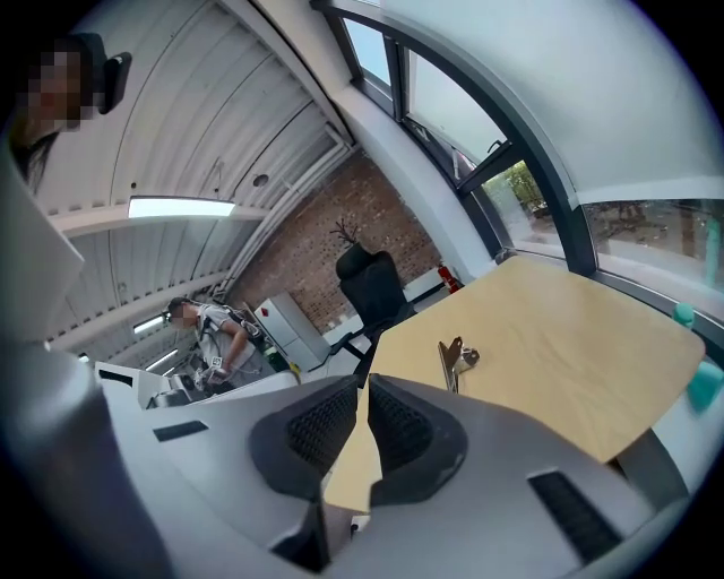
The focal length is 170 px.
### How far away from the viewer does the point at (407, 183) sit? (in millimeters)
1490 mm.

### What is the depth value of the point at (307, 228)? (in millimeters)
2799 mm.

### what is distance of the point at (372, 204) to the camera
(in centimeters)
248.7 cm.

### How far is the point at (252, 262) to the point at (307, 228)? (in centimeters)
147.3 cm.

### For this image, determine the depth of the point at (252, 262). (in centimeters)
320.4 cm.

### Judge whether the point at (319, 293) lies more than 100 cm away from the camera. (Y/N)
Y.

